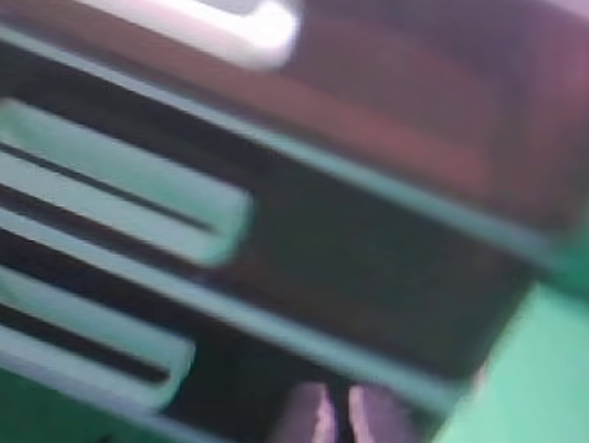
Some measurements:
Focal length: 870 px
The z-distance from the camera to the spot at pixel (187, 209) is 34.3 cm.
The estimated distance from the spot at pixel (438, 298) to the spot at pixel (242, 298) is 8.2 cm.
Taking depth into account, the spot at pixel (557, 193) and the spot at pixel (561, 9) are 6.6 cm apart.
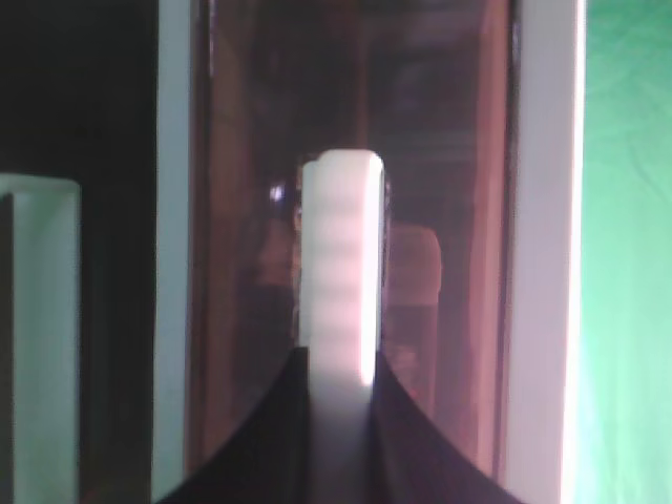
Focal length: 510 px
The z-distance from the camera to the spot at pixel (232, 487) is 6.6 cm.
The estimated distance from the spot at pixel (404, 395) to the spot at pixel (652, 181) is 27.5 cm.
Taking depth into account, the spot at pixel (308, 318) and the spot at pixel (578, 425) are 27.5 cm apart.
